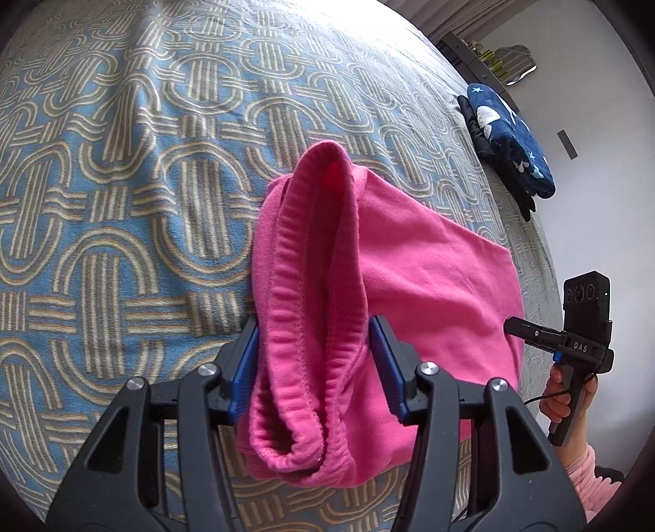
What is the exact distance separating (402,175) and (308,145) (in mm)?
97

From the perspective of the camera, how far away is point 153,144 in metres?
0.115

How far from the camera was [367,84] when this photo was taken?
248 mm

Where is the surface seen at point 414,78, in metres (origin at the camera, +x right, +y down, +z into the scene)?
(0.180, -0.331, 0.347)

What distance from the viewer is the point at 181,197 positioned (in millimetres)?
122

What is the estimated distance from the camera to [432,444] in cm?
4.4

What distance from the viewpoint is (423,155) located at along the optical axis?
0.249 meters

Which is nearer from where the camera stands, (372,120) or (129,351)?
(129,351)

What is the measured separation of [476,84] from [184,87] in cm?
63.0

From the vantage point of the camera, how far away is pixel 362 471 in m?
0.087

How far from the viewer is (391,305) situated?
12.7cm

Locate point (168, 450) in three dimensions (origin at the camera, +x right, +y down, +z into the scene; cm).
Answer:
(-7.2, 9.2, 7.9)

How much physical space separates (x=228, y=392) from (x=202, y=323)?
0.050 metres

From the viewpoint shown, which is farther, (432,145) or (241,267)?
(432,145)

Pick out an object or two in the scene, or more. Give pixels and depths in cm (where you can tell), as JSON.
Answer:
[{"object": "patterned bedspread", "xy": [122, 184], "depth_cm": 10.5}, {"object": "pink sleeve", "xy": [590, 474]}, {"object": "ribbed waistband", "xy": [295, 327], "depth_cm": 9.4}]

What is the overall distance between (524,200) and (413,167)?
451mm

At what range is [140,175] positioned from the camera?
4.34 inches

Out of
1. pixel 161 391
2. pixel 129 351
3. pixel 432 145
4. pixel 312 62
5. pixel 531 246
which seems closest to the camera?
pixel 161 391
